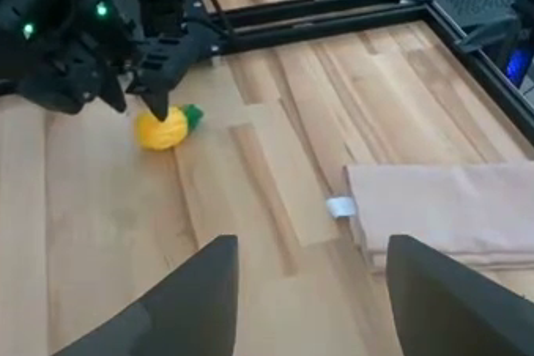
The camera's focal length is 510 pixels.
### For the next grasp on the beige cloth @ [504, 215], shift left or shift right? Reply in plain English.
Looks like right.

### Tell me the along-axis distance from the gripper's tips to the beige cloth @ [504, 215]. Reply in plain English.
Looks like 35.1 cm.

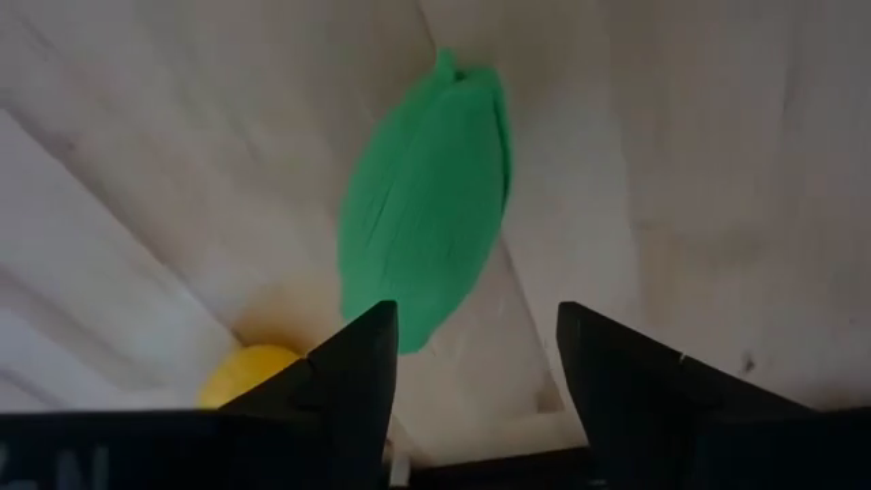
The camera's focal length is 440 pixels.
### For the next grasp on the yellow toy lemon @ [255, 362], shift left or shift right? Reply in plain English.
Looks like left.

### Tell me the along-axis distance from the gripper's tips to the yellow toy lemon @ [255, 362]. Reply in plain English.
Looks like 6.5 cm.

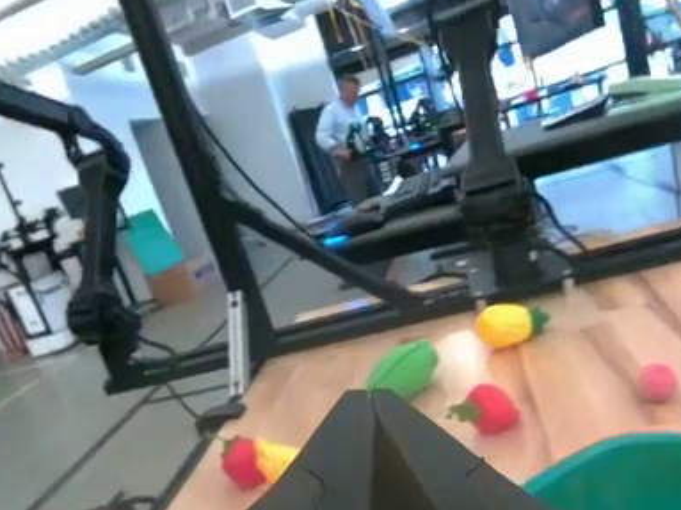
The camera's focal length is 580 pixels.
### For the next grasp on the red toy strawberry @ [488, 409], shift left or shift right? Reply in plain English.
Looks like right.

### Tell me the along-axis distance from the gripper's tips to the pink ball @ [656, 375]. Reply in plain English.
Looks like 29.5 cm.

